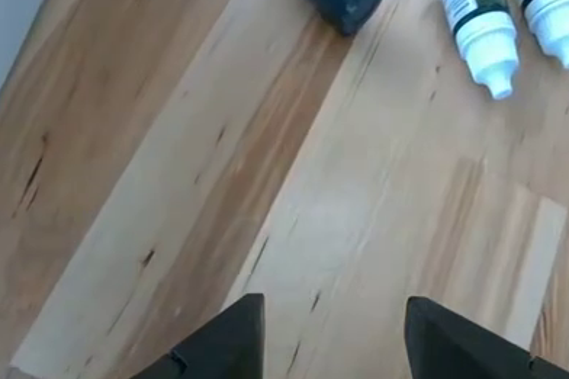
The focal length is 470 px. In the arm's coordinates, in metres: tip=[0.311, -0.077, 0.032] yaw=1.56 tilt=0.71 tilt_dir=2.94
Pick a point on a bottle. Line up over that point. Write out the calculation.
Bottle: pixel (495, 60)
Going straight down, the gripper lands at: (321, 336)
Offset right in the picture ≈ 0.054 m
Offset up in the picture ≈ 0.088 m
Picture right, in the arm's axes = (cos(yaw), sin(yaw)) = (cos(1.56), sin(1.56)) = (0.011, 1.000)
Picture up, in the arm's axes = (-sin(yaw), cos(yaw)) = (-1.000, 0.011)
Move = offset right · picture right + offset up · picture up = 0.054 · (0.011, 1.000) + 0.088 · (-1.000, 0.011) = (-0.087, 0.055) m
Goal = tip + move = (0.311, -0.077) + (-0.087, 0.055) = (0.224, -0.022) m
Length of the move = √((-0.087)² + 0.055²) = 0.103 m
Lined up to begin with (within 0.02 m)? 0.103 ≥ 0.02, so no
